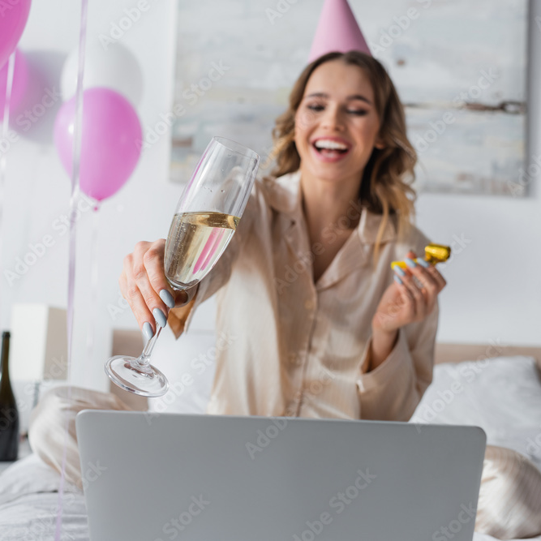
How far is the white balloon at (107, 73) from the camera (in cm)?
224.6
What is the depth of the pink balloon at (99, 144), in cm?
205.1
